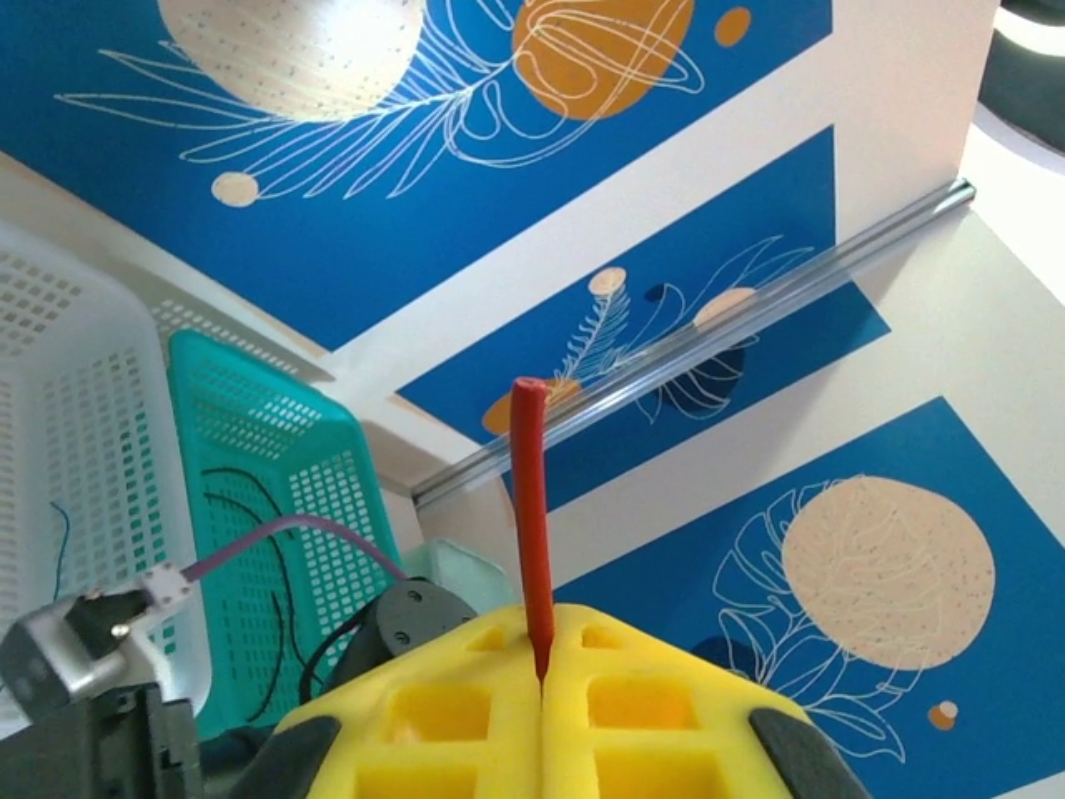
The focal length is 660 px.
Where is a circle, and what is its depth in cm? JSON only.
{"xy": [889, 566], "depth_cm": 82.1}
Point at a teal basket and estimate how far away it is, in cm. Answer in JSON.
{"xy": [268, 441], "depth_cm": 71.9}
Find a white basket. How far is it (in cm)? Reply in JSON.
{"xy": [87, 416], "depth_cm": 49.2}
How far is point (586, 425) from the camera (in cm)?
104.7
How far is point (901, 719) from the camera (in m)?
0.762
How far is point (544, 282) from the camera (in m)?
0.780
